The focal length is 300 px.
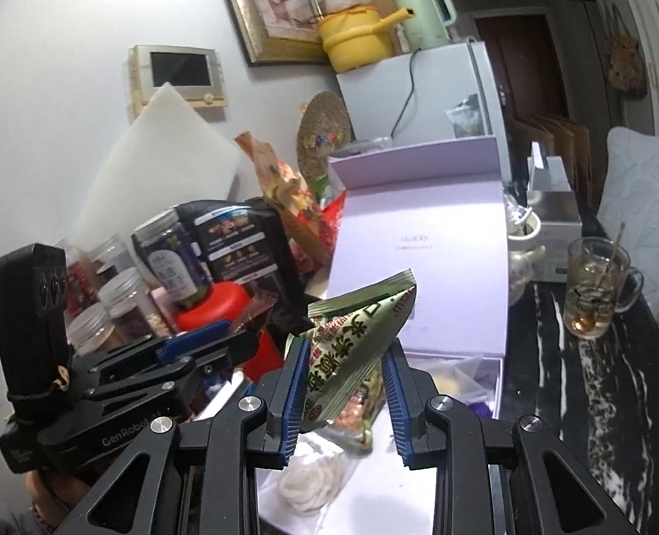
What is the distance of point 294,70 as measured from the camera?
31.81 inches

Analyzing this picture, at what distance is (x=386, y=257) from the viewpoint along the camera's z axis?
0.359 metres

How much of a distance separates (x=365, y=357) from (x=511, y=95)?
385.2cm

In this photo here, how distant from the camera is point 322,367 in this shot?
0.106 metres

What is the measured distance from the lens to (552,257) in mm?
360

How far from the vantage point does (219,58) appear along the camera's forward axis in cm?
53.9

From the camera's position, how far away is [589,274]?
24.4 cm

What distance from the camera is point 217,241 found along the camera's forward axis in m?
0.398

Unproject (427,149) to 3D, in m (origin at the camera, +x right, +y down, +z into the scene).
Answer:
(0.118, -0.144, 0.330)

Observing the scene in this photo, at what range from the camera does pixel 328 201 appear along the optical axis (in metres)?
0.618

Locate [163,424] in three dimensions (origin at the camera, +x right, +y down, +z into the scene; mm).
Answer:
(-46, 43, 65)

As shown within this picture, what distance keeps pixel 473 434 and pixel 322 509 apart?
25.5 centimetres

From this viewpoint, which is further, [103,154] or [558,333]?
[103,154]

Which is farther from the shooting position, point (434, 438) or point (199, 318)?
point (199, 318)

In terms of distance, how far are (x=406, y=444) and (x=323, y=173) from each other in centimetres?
64.3

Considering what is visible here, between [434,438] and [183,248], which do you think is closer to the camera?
[434,438]

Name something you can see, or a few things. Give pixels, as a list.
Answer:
- dark marbled counter (595, 397)

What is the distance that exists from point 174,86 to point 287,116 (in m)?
0.392
